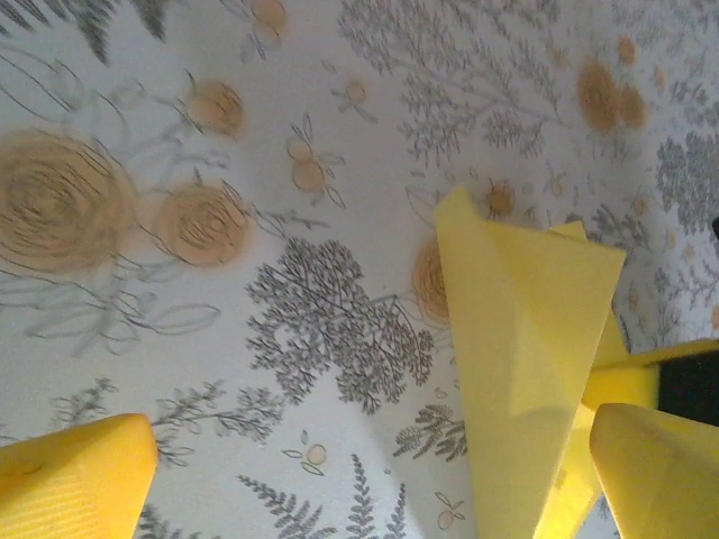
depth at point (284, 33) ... 6in
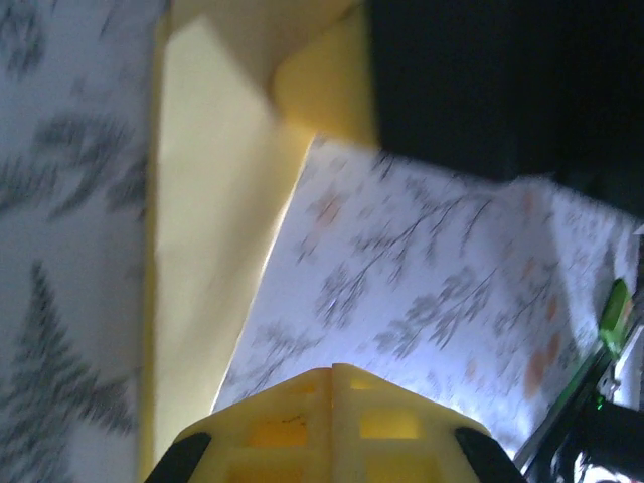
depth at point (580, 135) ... 4in
